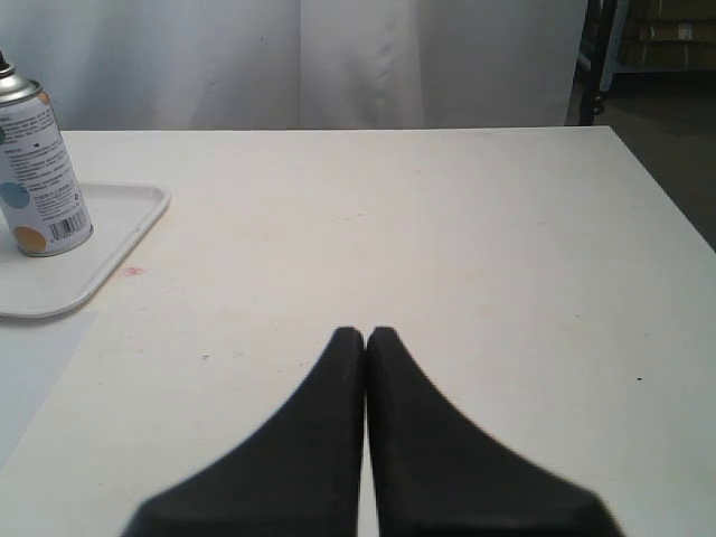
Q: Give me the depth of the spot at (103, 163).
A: 24.9 in
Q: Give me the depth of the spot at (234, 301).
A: 16.6 in
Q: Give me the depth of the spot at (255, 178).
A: 23.5 in
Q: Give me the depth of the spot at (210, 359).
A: 14.6 in
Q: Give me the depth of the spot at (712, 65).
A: 121.9 in
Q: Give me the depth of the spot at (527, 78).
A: 34.1 in
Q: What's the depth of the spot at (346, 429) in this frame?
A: 3.0 in
